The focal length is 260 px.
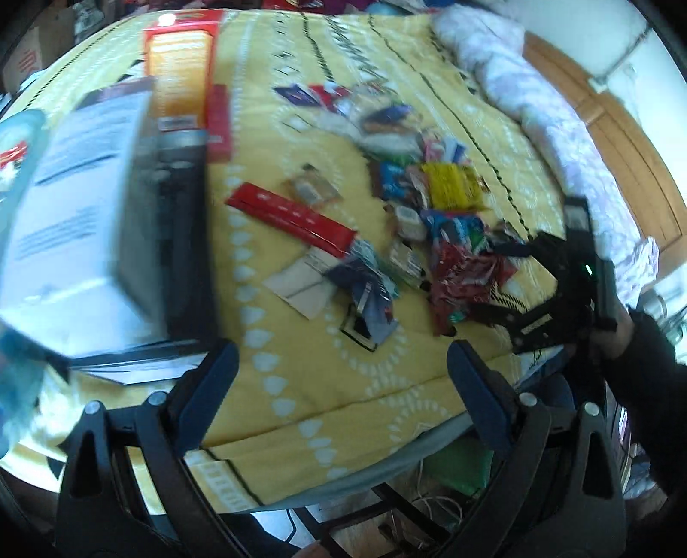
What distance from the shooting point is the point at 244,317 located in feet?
0.62

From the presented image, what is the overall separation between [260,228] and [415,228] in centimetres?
17.2

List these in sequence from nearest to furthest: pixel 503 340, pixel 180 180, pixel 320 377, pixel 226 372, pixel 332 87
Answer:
pixel 226 372, pixel 180 180, pixel 320 377, pixel 503 340, pixel 332 87

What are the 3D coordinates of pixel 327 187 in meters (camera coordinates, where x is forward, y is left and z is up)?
(0.275, 0.013, 0.094)

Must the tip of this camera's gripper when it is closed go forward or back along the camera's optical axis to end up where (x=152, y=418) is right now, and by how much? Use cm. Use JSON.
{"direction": "back", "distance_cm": 7.6}

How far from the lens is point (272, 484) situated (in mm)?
145

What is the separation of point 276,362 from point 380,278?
0.368 ft

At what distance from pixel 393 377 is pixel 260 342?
0.12 meters

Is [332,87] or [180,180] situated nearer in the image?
[180,180]

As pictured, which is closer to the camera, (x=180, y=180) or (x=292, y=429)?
(x=180, y=180)

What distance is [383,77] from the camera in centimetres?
50.5

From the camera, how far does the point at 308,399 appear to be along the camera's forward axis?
0.594ft

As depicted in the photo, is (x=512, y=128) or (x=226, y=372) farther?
(x=512, y=128)

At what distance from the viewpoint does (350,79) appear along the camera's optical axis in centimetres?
44.4

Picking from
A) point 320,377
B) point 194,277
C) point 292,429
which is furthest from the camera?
point 320,377

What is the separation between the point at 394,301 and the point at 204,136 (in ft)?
0.73

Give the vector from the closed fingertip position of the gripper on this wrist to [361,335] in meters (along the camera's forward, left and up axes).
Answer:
(0.087, -0.019, -0.017)

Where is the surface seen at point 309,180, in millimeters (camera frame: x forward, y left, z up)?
(256, 31, 96)

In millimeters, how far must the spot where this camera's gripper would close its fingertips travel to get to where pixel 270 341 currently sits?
80

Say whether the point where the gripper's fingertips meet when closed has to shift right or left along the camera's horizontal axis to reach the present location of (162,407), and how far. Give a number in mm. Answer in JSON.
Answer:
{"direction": "left", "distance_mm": 55}

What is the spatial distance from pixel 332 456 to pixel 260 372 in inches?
3.41

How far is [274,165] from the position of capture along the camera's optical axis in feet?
0.89

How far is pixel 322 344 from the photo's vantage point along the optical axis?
0.668 feet

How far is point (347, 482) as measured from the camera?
0.559ft

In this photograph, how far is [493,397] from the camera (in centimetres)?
6.8

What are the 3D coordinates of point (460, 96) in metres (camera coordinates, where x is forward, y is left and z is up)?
(0.597, -0.361, 0.532)

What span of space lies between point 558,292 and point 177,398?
0.985 ft
